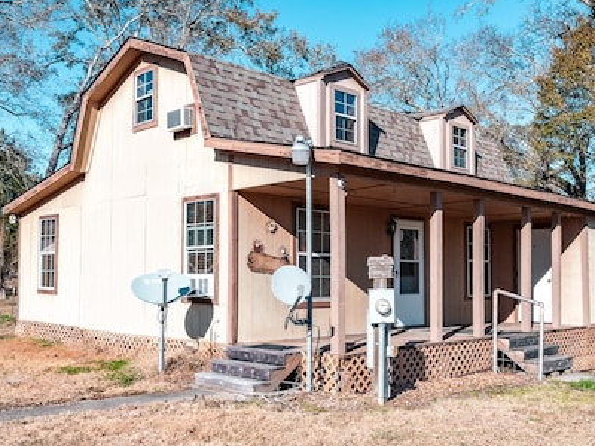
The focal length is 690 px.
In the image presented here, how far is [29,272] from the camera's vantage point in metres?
15.2

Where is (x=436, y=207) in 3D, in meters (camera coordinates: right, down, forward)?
(1.96, -0.22, 9.62)

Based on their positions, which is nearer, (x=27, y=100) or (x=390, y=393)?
(x=390, y=393)

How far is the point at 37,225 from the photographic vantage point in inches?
592

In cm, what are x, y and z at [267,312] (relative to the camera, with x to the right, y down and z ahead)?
(-44, 132, 1016)

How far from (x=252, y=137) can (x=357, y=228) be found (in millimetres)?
2522

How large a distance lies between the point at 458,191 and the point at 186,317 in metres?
4.54

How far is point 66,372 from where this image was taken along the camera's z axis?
33.6 ft

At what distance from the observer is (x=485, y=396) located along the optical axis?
27.7ft

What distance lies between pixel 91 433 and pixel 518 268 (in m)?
10.7

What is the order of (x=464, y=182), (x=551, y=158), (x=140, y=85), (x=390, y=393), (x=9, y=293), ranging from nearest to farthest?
(x=390, y=393)
(x=464, y=182)
(x=140, y=85)
(x=551, y=158)
(x=9, y=293)

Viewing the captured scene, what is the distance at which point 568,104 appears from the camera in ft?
65.1

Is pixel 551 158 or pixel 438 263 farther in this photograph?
pixel 551 158

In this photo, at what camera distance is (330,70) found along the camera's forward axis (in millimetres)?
11728

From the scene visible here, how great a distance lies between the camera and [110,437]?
6.31 m

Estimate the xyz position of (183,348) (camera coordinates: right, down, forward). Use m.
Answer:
(-1.71, 1.90, 10.58)

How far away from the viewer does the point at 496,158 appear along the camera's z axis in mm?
16480

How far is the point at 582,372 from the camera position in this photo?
1075 cm

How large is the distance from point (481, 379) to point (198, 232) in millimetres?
4684

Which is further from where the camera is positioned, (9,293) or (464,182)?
(9,293)

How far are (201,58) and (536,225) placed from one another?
26.3 feet

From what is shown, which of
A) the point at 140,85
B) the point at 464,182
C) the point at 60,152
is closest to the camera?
the point at 464,182

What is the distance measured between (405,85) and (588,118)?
1026cm
